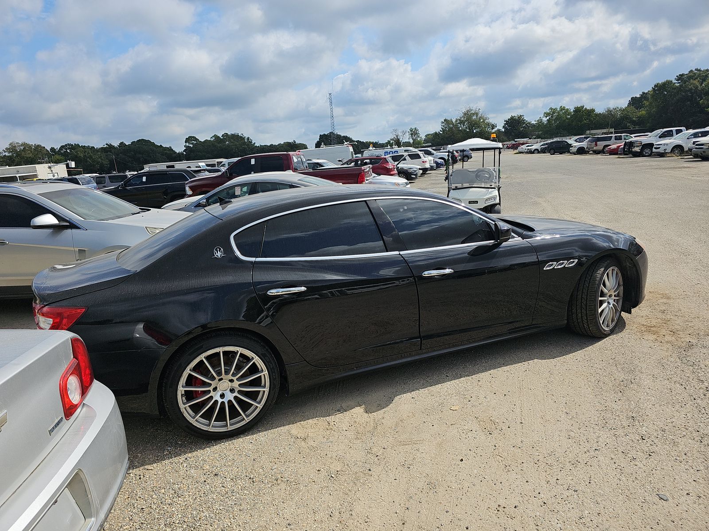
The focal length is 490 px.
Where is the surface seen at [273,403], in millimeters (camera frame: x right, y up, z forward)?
(-585, -1002, 3555)

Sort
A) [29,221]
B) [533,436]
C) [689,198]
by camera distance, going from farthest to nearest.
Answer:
[689,198] > [29,221] > [533,436]

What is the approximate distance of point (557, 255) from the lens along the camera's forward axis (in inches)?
161

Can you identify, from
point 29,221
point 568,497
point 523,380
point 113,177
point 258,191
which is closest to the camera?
point 568,497

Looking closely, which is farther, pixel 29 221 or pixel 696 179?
pixel 696 179

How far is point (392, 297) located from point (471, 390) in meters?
0.94

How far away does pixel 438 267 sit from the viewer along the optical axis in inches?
145

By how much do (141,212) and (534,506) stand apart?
22.2 ft

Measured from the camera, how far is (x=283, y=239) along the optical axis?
11.3ft

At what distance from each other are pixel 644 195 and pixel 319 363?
13717mm

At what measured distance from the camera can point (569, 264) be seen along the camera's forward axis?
4121 millimetres

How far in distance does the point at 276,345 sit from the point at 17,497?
176cm

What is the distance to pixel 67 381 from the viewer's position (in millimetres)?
2094

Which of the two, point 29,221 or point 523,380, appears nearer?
point 523,380

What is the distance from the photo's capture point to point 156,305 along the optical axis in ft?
10.0

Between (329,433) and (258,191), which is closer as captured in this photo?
(329,433)

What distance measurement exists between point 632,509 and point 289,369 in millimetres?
2110

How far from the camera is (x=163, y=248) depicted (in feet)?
11.1

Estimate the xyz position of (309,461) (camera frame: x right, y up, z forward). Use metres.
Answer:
(-0.28, -1.21, 3.01)

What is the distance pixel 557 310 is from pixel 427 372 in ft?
4.09

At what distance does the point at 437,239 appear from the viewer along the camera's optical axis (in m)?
3.82

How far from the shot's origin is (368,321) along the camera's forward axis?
11.5ft

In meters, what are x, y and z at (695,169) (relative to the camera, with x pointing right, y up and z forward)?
(15.55, 4.40, 22.42)
